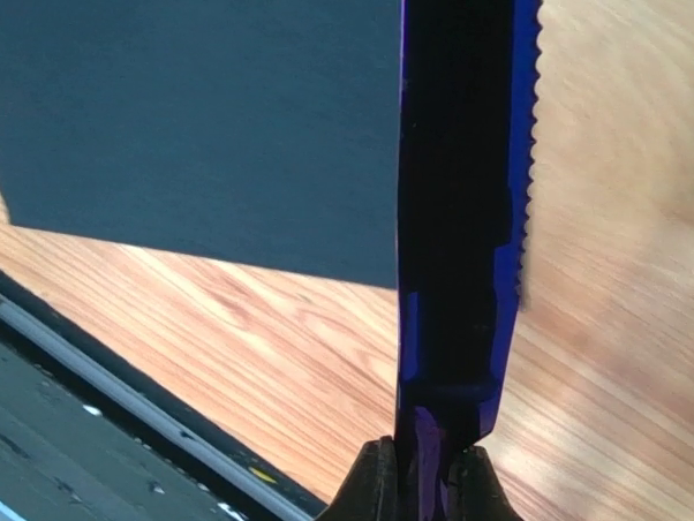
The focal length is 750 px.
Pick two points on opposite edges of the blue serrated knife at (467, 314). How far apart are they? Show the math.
True size ≈ 1.9 cm
Edge pixels: (400, 312), (514, 316)
Size in pixels = √((514 - 400)² + (316 - 312)²) = 114 px
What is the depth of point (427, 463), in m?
0.132
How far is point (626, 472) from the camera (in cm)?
21.8
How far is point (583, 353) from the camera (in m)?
0.203
